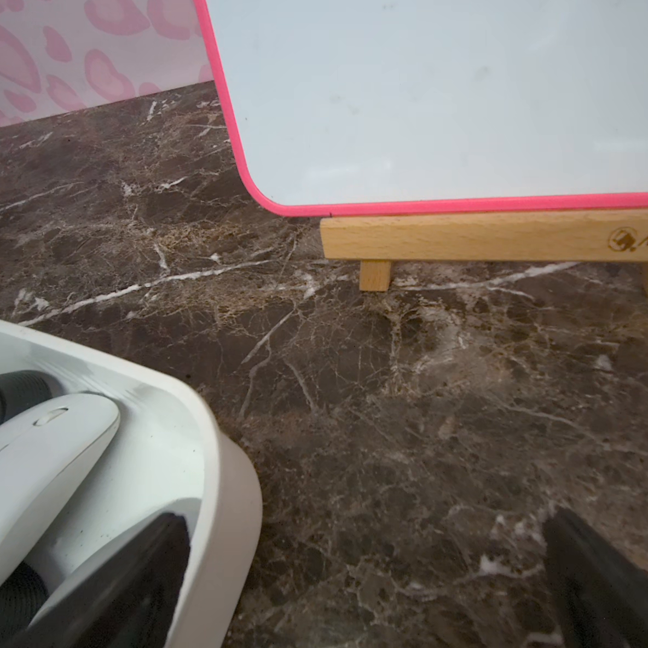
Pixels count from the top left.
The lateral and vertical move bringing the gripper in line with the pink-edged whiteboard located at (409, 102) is 2.1 cm right and 9.7 cm up.
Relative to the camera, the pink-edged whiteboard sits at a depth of 16.6 cm.
